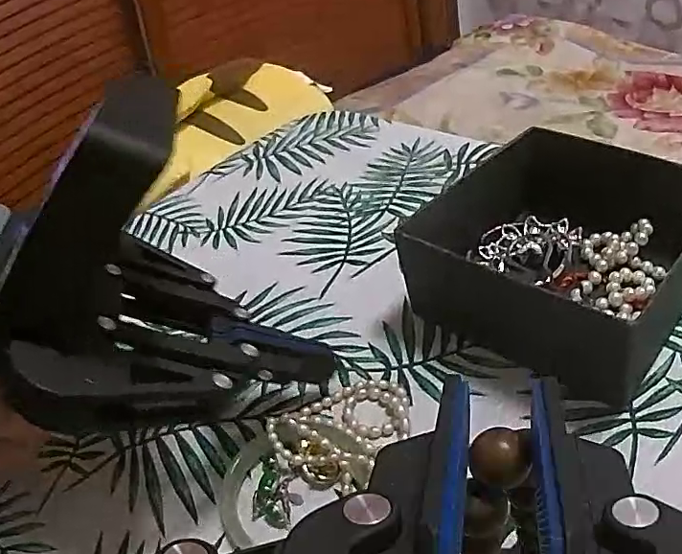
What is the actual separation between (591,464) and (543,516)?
0.015 metres

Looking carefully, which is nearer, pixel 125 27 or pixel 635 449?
pixel 635 449

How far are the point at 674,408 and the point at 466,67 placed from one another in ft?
3.713

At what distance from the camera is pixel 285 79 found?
2.747 ft

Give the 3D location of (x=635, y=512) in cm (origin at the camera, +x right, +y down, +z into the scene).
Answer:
(4.0, 3.5, 7.2)

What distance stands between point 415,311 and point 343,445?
92 mm

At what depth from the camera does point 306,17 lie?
115.8cm

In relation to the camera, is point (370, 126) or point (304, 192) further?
point (370, 126)

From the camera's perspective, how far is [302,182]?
1.532ft

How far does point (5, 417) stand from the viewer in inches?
8.72

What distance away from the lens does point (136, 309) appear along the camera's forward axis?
0.860ft

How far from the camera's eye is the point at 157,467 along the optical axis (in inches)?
11.08

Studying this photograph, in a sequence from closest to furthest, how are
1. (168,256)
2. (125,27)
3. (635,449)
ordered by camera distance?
(635,449) < (168,256) < (125,27)

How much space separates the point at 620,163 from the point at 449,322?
134 millimetres

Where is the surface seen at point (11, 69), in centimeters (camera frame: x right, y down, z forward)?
(-55.0, -30.8, 79.6)

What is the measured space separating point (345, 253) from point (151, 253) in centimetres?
14.1

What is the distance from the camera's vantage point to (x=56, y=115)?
88.5 cm

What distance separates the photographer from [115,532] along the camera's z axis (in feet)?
0.837

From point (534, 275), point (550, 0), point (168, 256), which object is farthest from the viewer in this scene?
point (550, 0)

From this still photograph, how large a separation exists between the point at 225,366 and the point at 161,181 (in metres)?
0.528

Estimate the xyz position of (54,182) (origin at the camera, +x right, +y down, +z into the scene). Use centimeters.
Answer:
(-9.0, -2.7, 16.5)

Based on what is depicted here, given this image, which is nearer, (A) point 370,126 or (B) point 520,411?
(B) point 520,411

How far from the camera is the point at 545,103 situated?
1.110m
